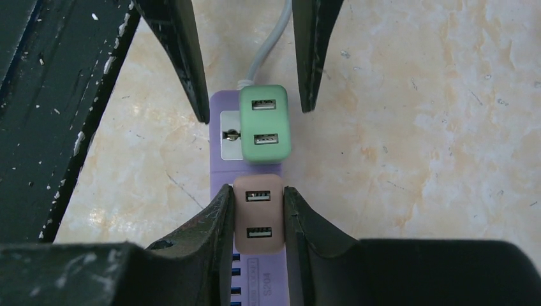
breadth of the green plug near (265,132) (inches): 1.0
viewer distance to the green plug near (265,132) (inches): 5.5
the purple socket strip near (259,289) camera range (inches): 7.1
